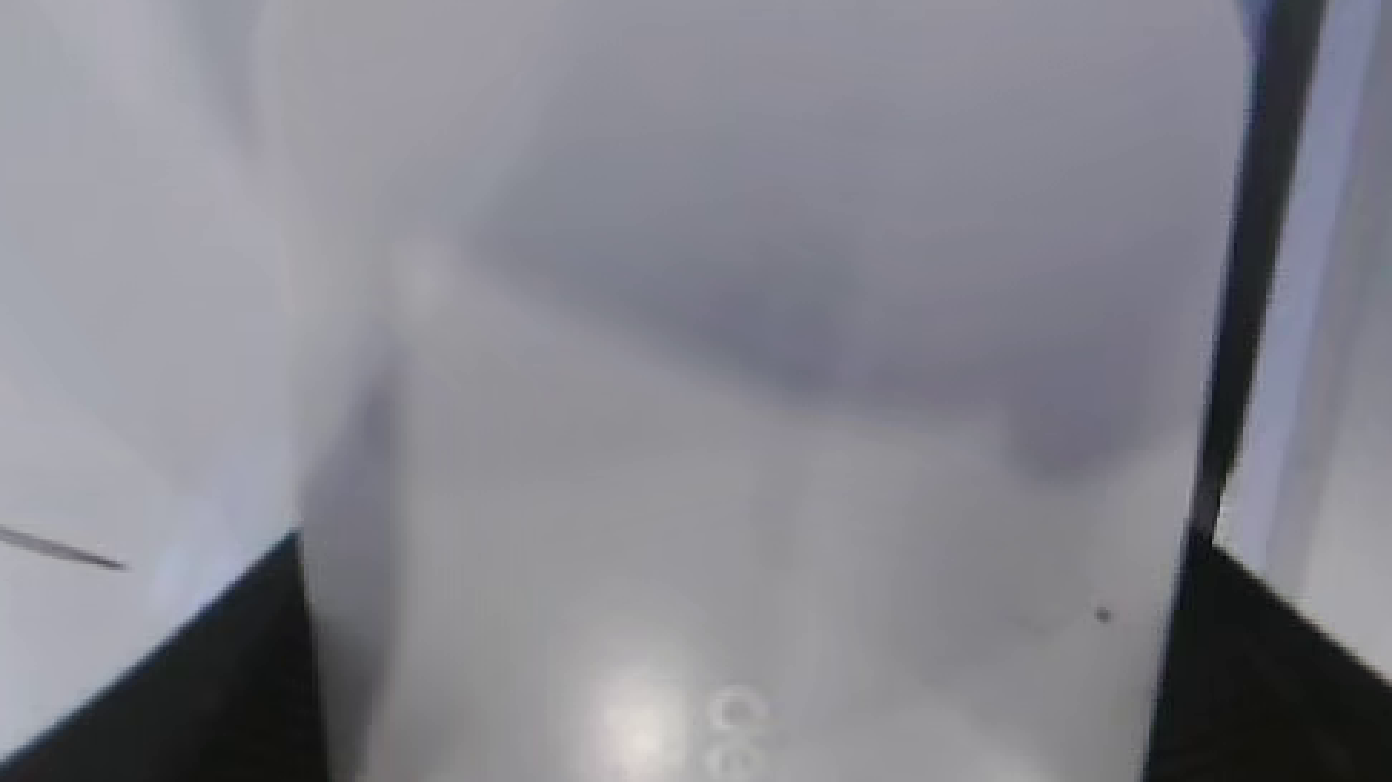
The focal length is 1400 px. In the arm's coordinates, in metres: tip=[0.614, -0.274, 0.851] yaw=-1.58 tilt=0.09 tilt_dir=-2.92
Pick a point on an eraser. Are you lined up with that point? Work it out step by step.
Eraser: at (757, 445)
Where the gripper would land: (732, 601)
Error right in the picture ≈ 0.001 m
Error up in the picture ≈ 0.026 m
Picture right, in the arm's axes = (cos(yaw), sin(yaw)) = (cos(-1.58), sin(-1.58)) = (-0.009, -1.000)
Picture up, in the arm's axes = (-sin(yaw), cos(yaw)) = (1.000, -0.009)
Move = error right * picture right + error up * picture up = 0.001 * (-0.009, -1.000) + 0.026 * (1.000, -0.009) = (0.026, -0.001) m
New position = tip + move = (0.614, -0.274) + (0.026, -0.001) = (0.640, -0.275) m
Length of the move = sqrt(0.026^2 + (-0.001)^2) = 0.026 m
Lined up (within 0.02 m)? 0.026 >= 0.02, so no
